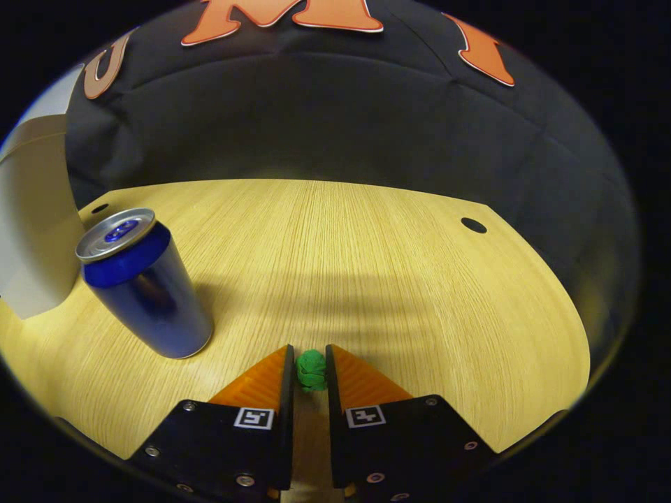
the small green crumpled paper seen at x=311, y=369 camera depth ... 11.9 centimetres
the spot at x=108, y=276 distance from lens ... 6.0 centimetres
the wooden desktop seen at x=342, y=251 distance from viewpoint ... 25.1 centimetres
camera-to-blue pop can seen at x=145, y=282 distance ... 7.7 centimetres
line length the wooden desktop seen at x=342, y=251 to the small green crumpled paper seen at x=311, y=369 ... 15.6 centimetres
